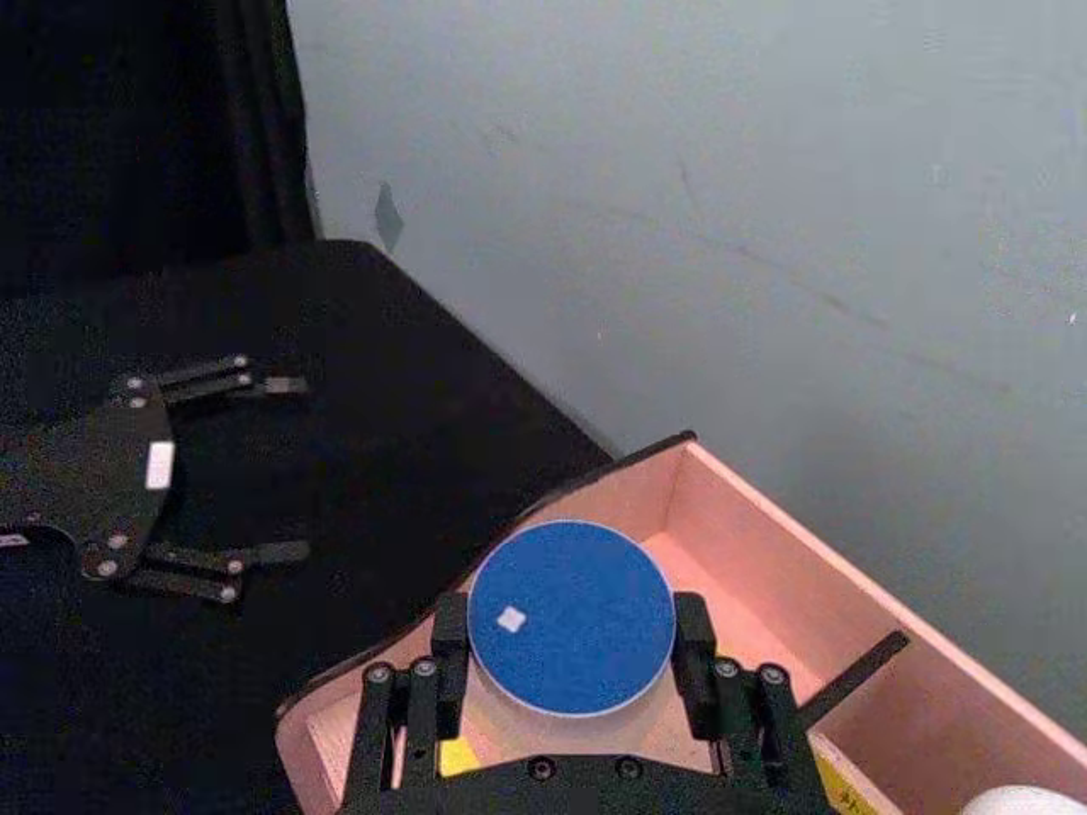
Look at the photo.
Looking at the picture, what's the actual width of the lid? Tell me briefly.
The breadth of the lid is about 47 millimetres.

